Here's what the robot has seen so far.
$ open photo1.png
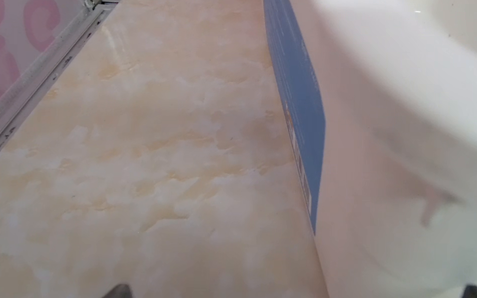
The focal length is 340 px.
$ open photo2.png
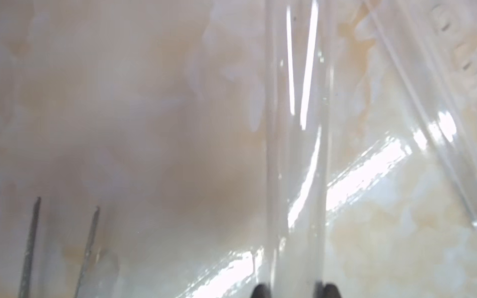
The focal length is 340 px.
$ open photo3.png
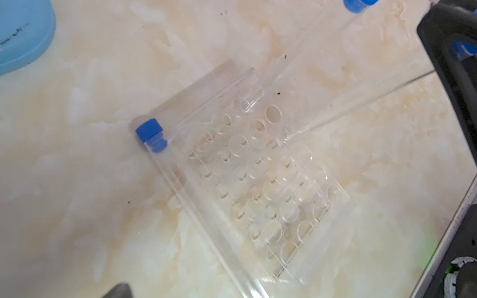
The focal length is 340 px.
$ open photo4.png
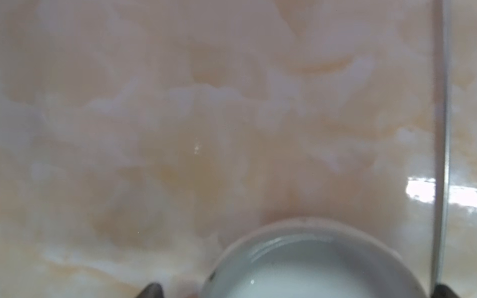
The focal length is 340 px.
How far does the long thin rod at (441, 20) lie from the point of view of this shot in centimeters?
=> 7.9
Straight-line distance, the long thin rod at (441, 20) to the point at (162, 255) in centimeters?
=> 11.1
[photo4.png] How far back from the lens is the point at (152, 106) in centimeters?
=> 10.4
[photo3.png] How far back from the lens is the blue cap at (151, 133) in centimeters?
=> 24.9
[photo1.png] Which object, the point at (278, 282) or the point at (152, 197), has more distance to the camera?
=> point at (152, 197)
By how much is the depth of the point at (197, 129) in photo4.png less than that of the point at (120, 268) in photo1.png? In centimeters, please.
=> 10.8
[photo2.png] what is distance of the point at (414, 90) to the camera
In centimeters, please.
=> 13.3
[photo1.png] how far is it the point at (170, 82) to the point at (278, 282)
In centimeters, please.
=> 18.5
